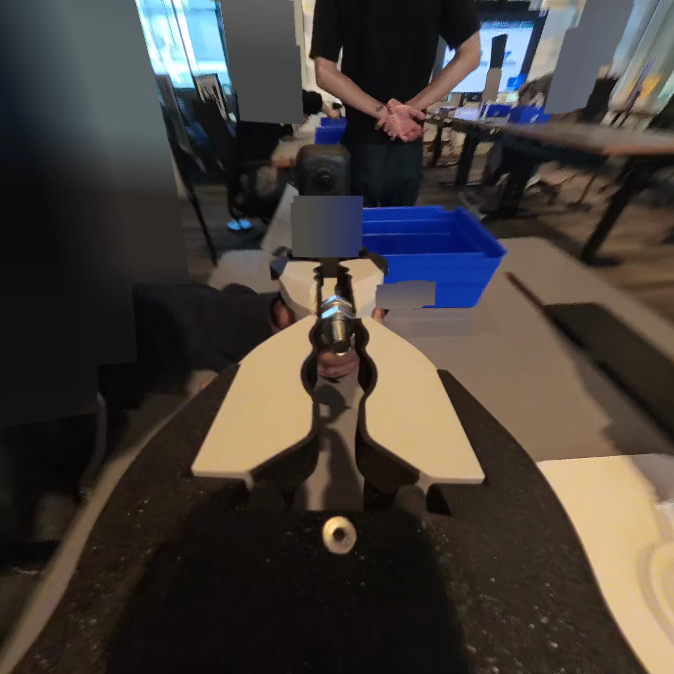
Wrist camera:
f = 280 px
Given point (462, 179) and point (531, 209), return the one farther from the camera.
Answer:
point (462, 179)
Judging from the image, how far is point (165, 418) from point (202, 191) (metres)? Number only.
Answer:
4.46
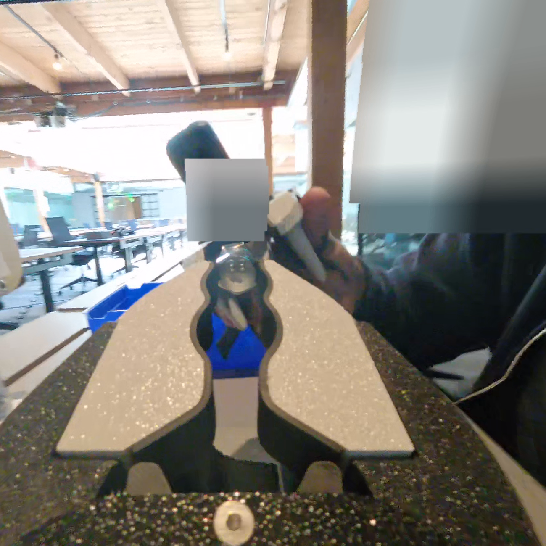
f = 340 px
Given point (352, 248) and point (139, 303), return the one farther from the camera.
Answer:
point (352, 248)
Judging from the image, how far is point (191, 425) from point (437, 429) (metres)? Number only.
Answer:
0.05
